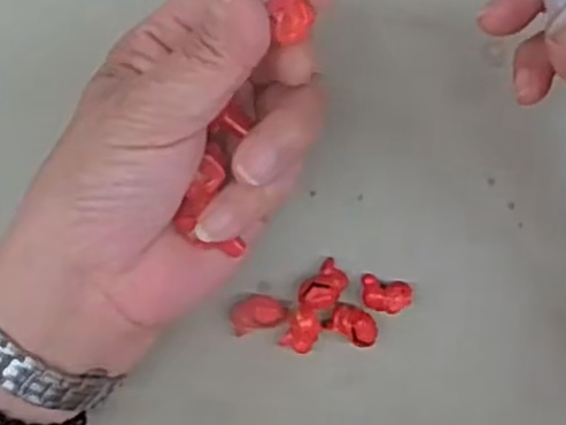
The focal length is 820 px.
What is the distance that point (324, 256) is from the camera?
13.32 inches

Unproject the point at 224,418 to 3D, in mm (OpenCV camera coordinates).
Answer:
(-24, 86, 341)

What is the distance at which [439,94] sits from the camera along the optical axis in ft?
1.09

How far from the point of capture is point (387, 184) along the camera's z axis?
33.8cm

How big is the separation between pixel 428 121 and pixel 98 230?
14.7 centimetres

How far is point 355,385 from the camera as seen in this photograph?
13.66 inches

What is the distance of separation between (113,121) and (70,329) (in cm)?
7.0

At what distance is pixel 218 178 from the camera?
27.6 cm

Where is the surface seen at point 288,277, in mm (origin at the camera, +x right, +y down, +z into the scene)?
(3, 27, 339)

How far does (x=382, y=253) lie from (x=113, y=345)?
0.391ft

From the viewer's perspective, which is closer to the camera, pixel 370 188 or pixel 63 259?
pixel 63 259

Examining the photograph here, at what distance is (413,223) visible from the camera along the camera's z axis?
0.34 metres

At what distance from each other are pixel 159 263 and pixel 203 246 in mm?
17

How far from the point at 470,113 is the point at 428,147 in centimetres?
2.2

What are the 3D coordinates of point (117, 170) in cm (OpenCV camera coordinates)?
(-4.9, -1.2, 25.1)

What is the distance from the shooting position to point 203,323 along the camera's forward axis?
1.103 feet

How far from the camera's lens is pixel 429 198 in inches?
13.40

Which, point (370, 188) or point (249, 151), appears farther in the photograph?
point (370, 188)

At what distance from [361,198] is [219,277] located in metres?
0.08

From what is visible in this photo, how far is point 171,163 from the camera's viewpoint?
257 millimetres
